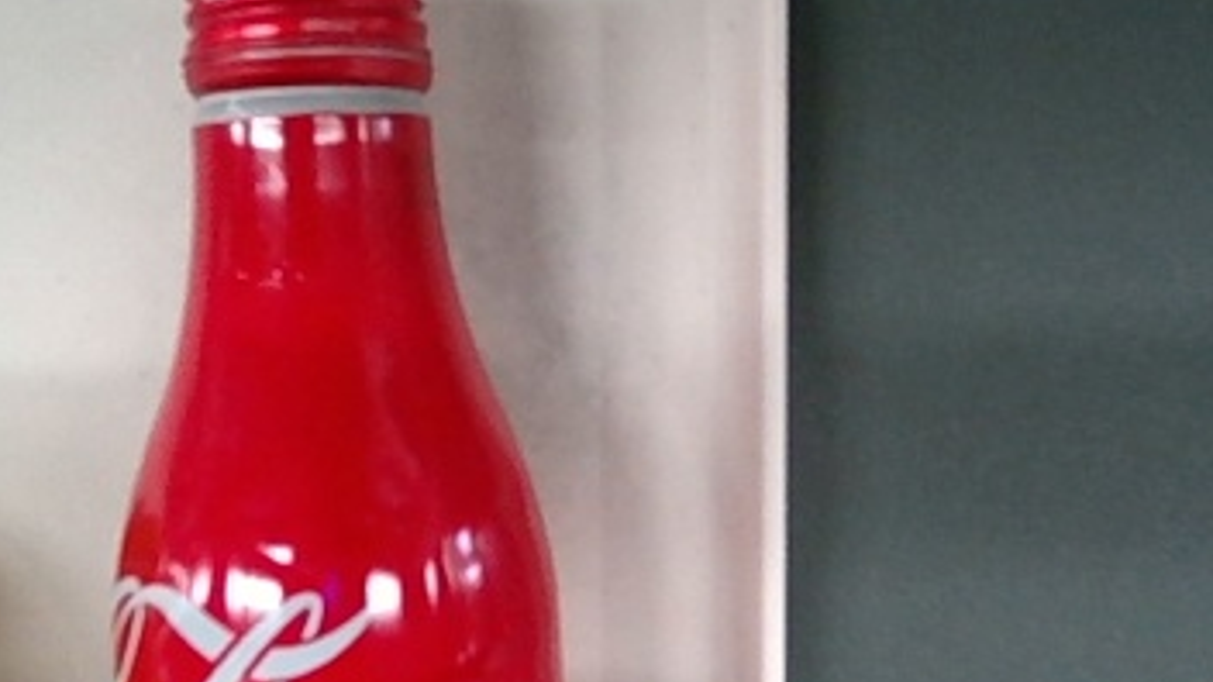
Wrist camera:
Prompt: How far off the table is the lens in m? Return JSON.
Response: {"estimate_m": 0.187}

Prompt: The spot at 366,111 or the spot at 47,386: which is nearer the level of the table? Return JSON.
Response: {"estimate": "spot at 47,386"}

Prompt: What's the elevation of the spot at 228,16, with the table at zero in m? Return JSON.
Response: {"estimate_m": 0.047}

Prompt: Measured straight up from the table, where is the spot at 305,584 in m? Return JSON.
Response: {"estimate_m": 0.057}

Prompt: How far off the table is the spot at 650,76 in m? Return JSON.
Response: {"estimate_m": 0.000}

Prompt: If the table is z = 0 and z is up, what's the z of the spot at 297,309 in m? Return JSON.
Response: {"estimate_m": 0.050}

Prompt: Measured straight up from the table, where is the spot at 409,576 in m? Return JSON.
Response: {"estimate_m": 0.055}

